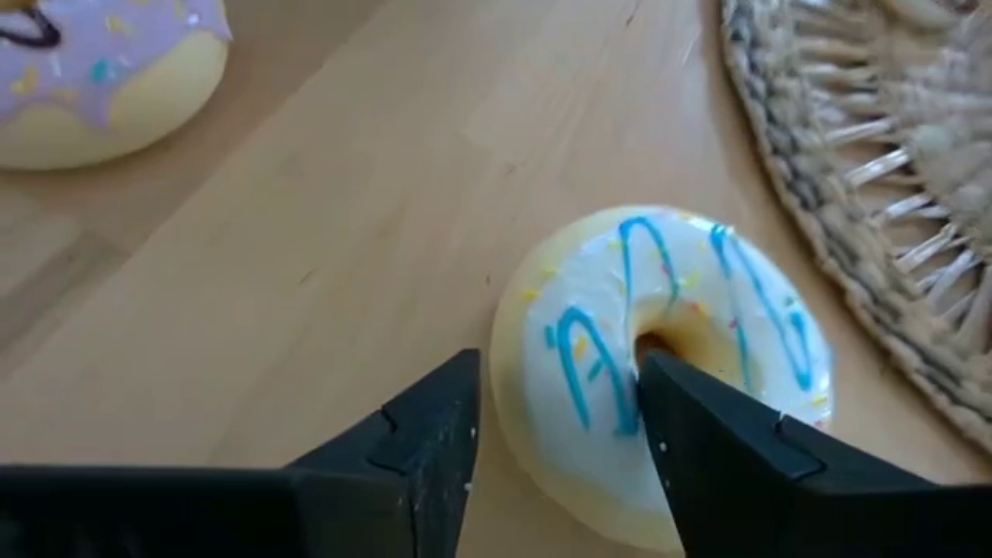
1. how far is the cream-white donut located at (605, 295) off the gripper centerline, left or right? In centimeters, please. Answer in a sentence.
In the left-right direction, the cream-white donut located at (605, 295) is displaced from the claw by 1.4 cm right.
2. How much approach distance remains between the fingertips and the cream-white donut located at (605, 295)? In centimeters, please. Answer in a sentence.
The approach-axis offset between the TCP and the cream-white donut located at (605, 295) is 0.9 cm.
